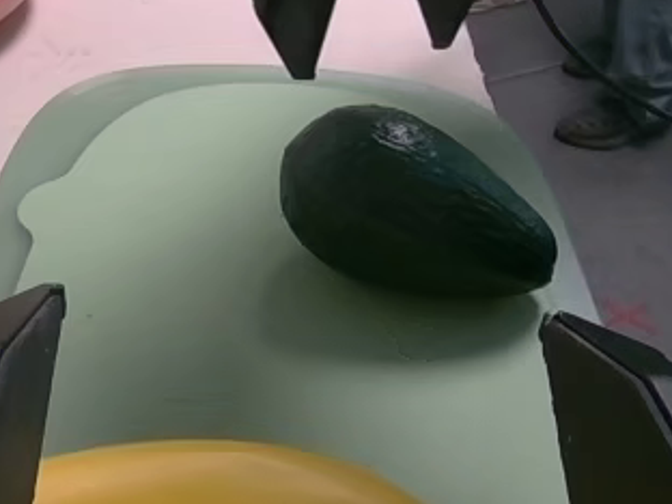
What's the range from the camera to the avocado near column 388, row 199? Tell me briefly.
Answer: Maybe 0.268m.
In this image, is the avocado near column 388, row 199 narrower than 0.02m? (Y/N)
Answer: N
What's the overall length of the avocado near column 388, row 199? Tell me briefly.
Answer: Maybe 0.096m.
